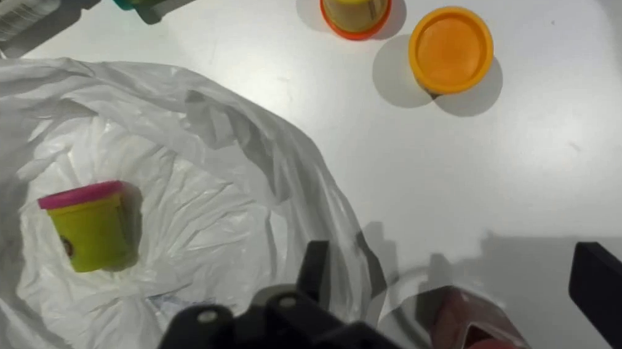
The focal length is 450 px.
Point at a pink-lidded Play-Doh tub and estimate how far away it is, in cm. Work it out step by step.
Location: (95, 232)
Edges: (80, 187), (101, 269)
Size in pixels = √((101 − 80)² + (269 − 187)²) = 85 px
True size ≈ 5.7 cm
Distance = focal length × true size ÷ size in pixels = 450 × 5.7 ÷ 85 = 30.2 cm
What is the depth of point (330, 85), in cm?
33.2
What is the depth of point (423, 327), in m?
0.342
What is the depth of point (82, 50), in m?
0.337
